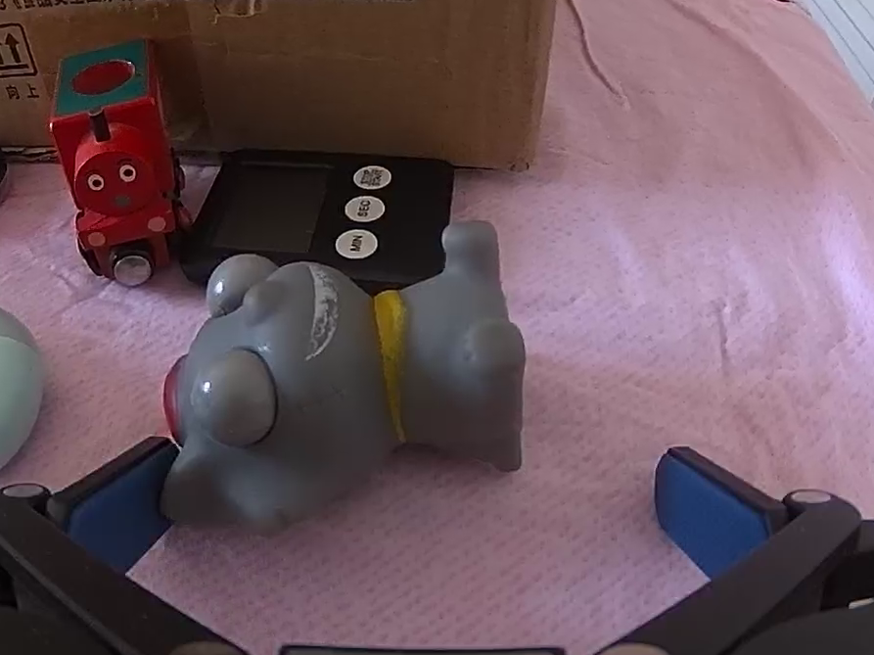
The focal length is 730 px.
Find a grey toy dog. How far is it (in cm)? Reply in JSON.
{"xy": [301, 381], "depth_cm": 12.5}
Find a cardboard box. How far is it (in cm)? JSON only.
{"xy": [405, 36], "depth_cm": 18.4}
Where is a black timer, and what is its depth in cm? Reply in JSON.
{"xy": [373, 217], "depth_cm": 19.4}
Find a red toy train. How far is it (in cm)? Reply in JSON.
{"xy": [106, 120], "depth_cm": 15.7}
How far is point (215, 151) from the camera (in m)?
0.218
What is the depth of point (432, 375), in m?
0.132
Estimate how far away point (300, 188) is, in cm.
20.3
